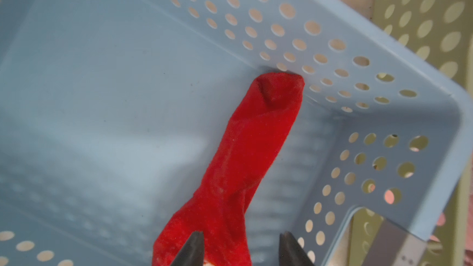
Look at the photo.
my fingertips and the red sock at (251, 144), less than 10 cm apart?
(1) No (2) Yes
(2)
